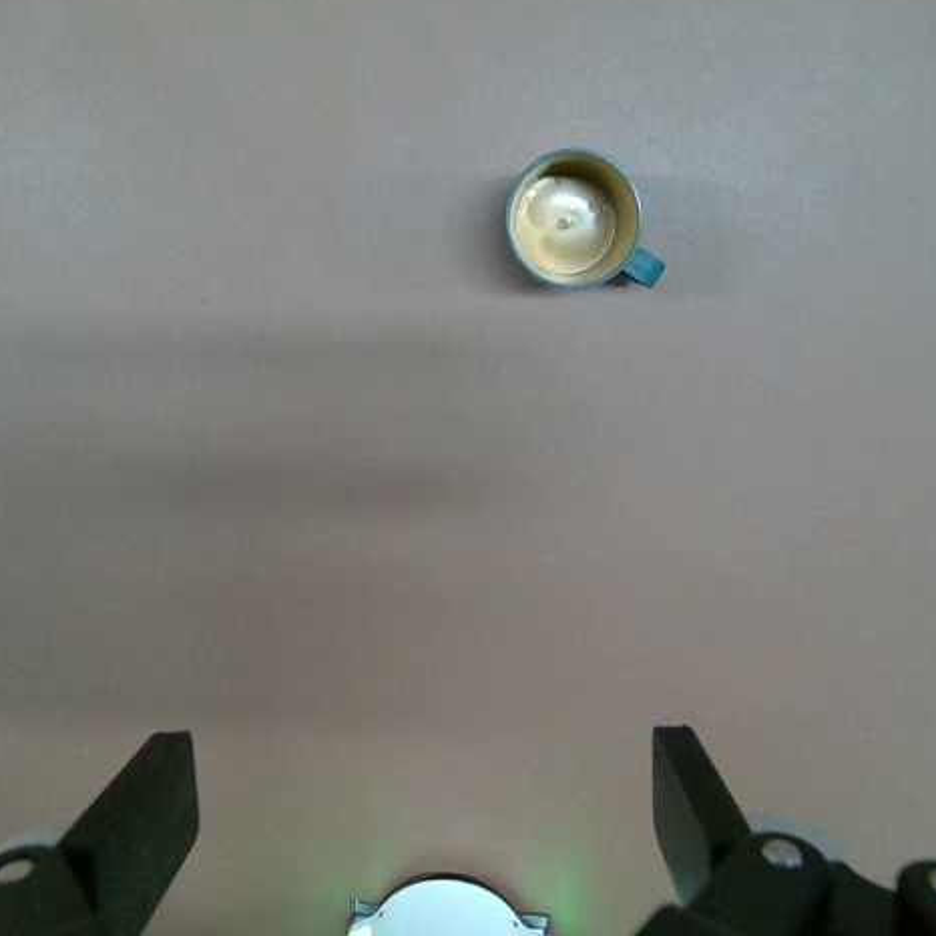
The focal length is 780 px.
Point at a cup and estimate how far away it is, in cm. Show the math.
Location: (575, 213)
Opposite edges: (582, 147), (586, 285)
Size in the image = √((586 - 582)² + (285 - 147)²) = 138 px
Physical size ≈ 9.2 cm
Distance = focal length × physical size / size in the image = 780 × 9.2 / 138 = 52.0 cm
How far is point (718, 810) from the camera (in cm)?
11.7
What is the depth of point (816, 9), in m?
0.519
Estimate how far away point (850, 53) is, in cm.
52.5
